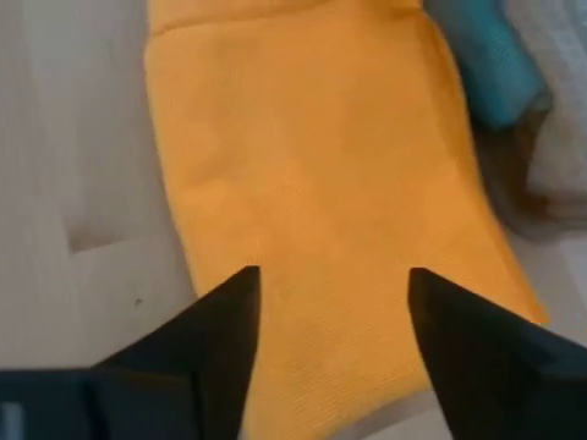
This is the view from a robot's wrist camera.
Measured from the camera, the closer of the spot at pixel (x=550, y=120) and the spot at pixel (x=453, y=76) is the spot at pixel (x=550, y=120).
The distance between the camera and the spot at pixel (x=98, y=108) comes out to 19 centimeters.
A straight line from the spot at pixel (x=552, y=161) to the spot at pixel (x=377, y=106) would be 8 centimeters long.
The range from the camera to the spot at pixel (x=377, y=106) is 19 centimeters.
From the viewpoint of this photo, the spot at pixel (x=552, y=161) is 17 centimeters away.
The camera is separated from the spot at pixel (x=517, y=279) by 18 centimeters.
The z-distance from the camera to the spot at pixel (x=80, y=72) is 19 centimeters.
